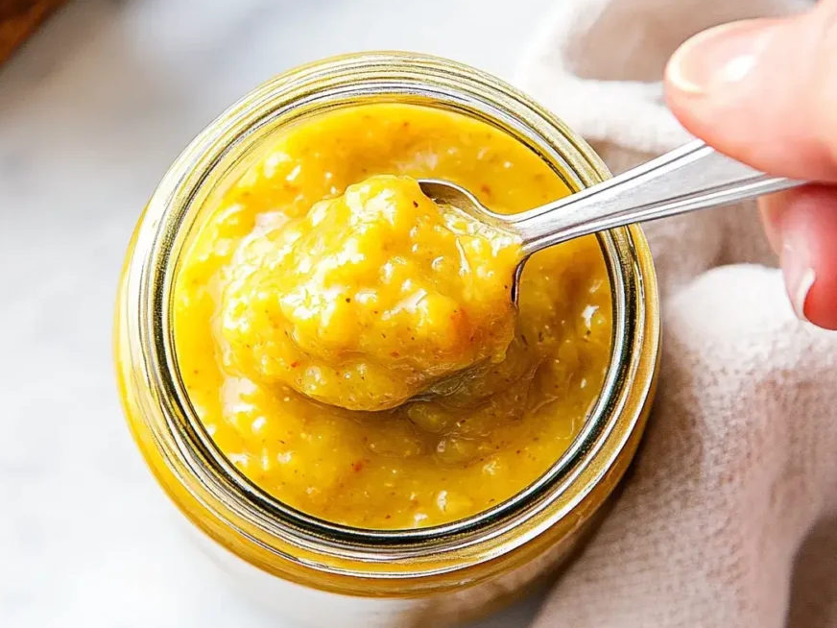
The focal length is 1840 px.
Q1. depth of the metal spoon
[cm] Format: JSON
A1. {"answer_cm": 27.8}

